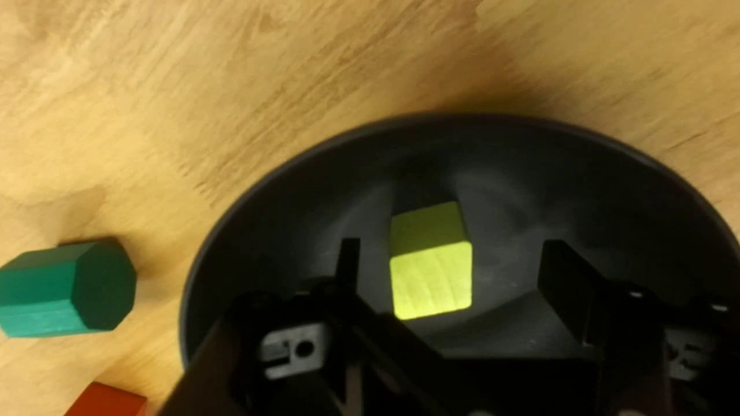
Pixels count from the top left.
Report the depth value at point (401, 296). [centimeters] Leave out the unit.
14.7
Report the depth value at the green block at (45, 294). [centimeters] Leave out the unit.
16.9
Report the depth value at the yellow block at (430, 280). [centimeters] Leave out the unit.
14.6
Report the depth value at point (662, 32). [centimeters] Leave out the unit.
14.3
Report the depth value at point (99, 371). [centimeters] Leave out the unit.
24.0
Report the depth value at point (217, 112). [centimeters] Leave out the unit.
16.7
